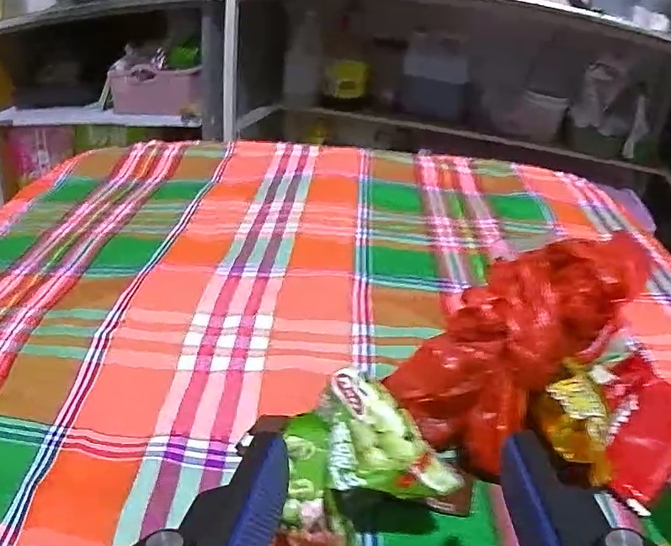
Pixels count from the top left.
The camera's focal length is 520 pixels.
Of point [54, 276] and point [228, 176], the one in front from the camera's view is point [54, 276].
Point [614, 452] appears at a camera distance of 0.196 m.
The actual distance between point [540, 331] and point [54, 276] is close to 0.295 m.
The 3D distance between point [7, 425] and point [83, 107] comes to 1.153 m.
